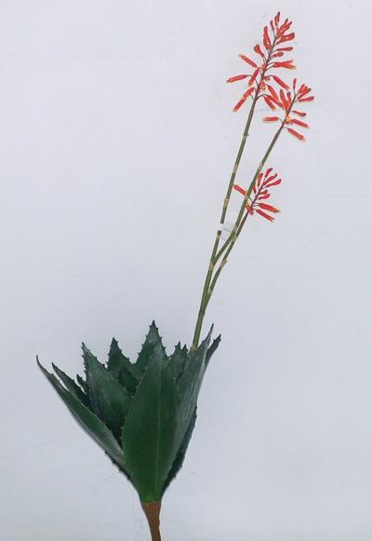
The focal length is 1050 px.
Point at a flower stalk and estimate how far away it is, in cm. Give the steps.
Pixel: (272, 102)
Edges: (194, 348), (289, 21)
Size in the image = √((289 - 194)² + (348 - 21)²) = 341 px
Physical size ≈ 51.6 cm
Depth = focal length × physical size / size in the image = 1050 × 51.6 / 341 = 158.9 cm
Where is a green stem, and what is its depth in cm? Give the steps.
Pixel: (225, 207)
Edges: (192, 346), (275, 36)
Size in the image = √((275 - 192)² + (346 - 36)²) = 321 px
Physical size ≈ 48.3 cm
Depth = focal length × physical size / size in the image = 1050 × 48.3 / 321 = 158.0 cm
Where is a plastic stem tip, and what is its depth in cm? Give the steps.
Pixel: (153, 519)
Edges: (151, 502), (156, 540)
Size in the image = √((156 - 151)² + (540 - 502)²) = 38 px
Physical size ≈ 5.4 cm
Depth = focal length × physical size / size in the image = 1050 × 5.4 / 38 = 149.2 cm
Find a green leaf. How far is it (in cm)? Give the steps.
Pixel: (152, 429)
Edges: (144, 502), (159, 342)
Size in the image = √((159 - 144)² + (502 - 342)²) = 161 px
Physical size ≈ 21.5 cm
Depth = focal length × physical size / size in the image = 1050 × 21.5 / 161 = 140.2 cm
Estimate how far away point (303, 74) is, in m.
1.656
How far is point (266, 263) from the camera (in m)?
1.681
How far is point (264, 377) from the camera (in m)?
1.698
